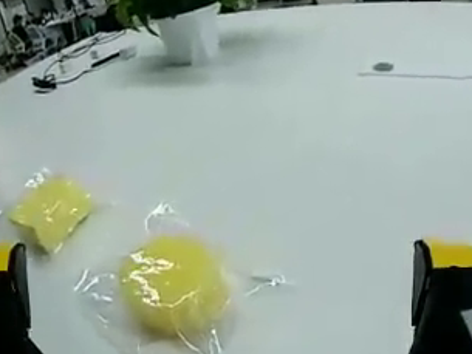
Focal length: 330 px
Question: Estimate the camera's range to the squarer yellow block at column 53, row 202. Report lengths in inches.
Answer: 13.2 inches

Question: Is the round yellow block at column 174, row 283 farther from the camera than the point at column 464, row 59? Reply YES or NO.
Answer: NO

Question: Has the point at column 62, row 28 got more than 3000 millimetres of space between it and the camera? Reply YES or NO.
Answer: YES

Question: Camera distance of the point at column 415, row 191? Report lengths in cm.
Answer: 29.1 centimetres

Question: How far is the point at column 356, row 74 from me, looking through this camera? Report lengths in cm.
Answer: 51.1 centimetres

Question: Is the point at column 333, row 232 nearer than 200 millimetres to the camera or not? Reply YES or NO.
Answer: NO

